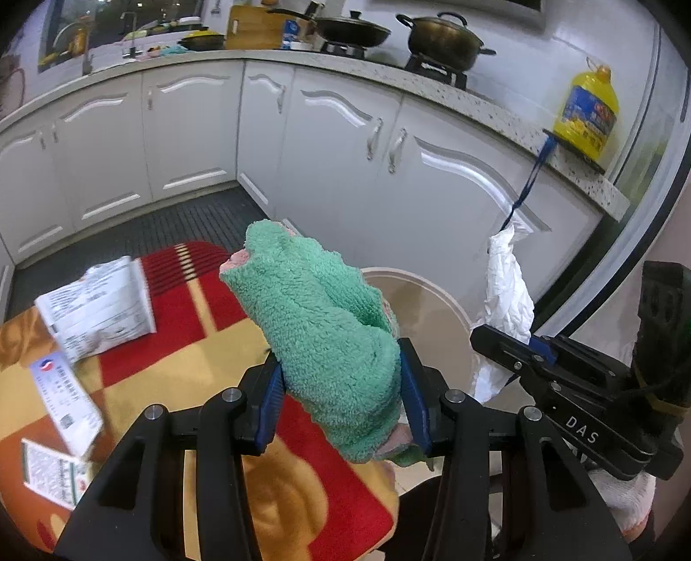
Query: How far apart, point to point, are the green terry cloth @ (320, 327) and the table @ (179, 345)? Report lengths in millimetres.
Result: 196
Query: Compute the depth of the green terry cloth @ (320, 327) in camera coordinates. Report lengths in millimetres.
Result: 98
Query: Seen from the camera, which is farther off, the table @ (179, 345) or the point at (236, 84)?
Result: point at (236, 84)
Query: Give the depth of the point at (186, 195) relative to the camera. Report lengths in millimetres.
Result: 1166
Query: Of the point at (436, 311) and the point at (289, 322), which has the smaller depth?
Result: point at (289, 322)
